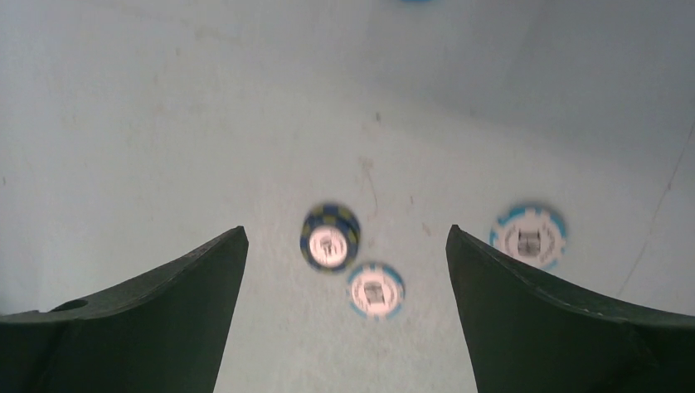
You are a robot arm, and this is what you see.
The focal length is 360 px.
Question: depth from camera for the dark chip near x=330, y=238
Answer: 23.7cm.

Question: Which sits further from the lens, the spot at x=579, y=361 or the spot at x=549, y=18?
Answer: The spot at x=549, y=18.

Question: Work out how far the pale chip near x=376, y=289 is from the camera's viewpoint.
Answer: 24.4cm.

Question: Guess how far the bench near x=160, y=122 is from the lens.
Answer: 25.1cm.

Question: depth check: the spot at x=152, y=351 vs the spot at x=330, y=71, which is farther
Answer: The spot at x=330, y=71.

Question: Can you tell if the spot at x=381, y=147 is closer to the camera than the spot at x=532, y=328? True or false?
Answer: False.

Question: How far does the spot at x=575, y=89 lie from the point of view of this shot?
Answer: 19.1cm.

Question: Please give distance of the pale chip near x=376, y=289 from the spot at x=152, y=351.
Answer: 17.9cm.

